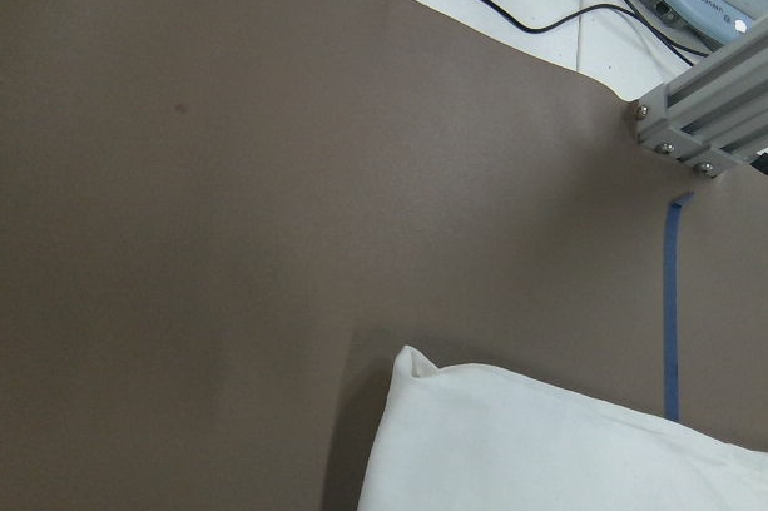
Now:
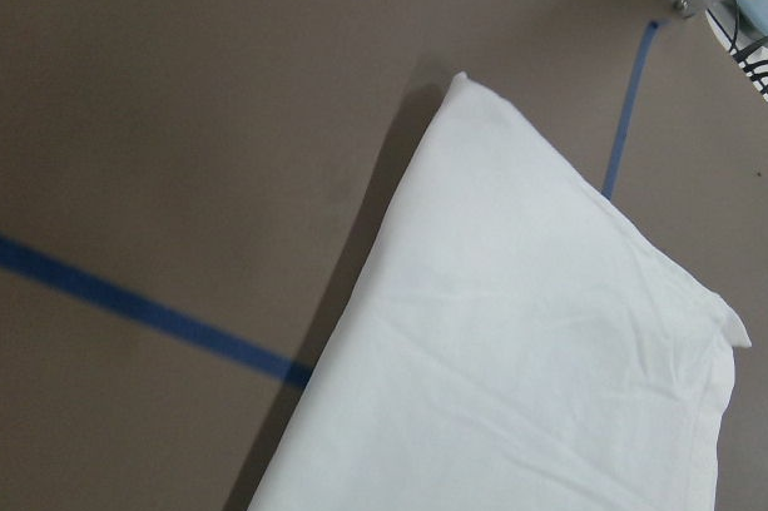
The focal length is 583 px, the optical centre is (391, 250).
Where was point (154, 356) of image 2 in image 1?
out of view
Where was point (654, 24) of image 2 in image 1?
[676, 204]
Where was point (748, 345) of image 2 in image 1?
out of view
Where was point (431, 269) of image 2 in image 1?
out of view
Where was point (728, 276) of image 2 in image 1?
out of view
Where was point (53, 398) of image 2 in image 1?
out of view
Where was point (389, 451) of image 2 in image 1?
out of view
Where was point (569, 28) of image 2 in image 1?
[567, 268]
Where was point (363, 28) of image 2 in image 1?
[295, 425]
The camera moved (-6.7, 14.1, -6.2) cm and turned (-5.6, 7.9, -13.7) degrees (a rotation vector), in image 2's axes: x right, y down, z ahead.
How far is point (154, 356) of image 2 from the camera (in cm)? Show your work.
Match in image 1: out of view, so can't triangulate
Depth by eye ≈ 21.4 cm
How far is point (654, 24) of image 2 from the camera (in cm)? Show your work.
Match in image 1: (676, 204)
Lens distortion: small
Without the rotation = (676, 204) rotated by (5.6, -7.9, 13.7) degrees = (593, 207)
Shift in y = 207 - 24 = 183 px
Pixels from centre = 207 - 250 = -43 px
Depth = (focal length * move down - pixels from centre * move ahead) / shift = (583 * 14.1 - (-43) * (-6.2)) / 183 = (8220.3 - 266.6) / 183 = 7953.7 / 183 = 43.5 cm
